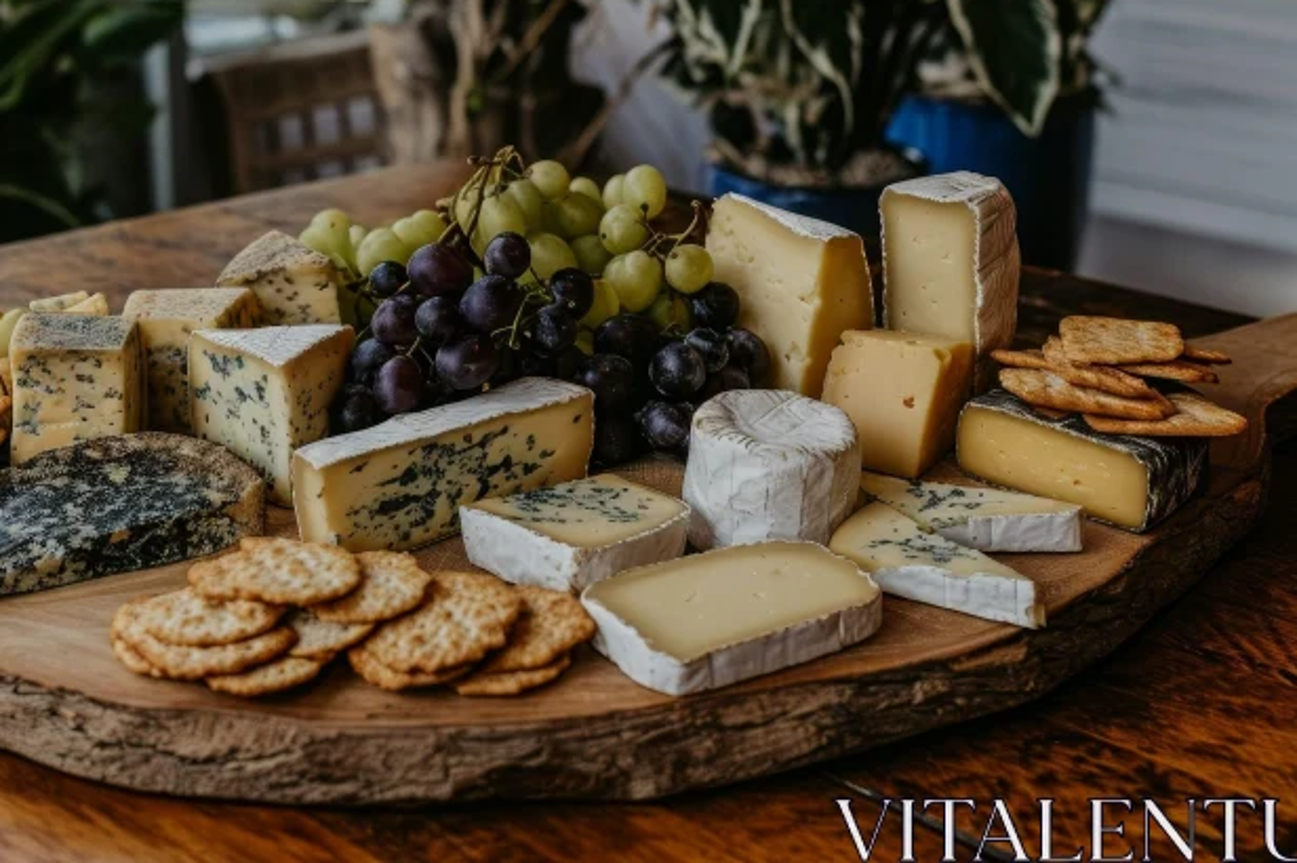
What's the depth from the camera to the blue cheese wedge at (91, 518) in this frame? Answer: Depth: 87.9cm.
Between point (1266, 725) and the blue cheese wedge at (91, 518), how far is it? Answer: ~41.0cm
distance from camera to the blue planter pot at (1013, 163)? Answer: I'd estimate 167.4cm.
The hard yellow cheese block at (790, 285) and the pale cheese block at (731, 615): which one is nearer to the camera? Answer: The pale cheese block is nearer.
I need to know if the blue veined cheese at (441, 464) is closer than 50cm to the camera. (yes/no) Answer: No.
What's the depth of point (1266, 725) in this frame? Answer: Close to 83.6cm.
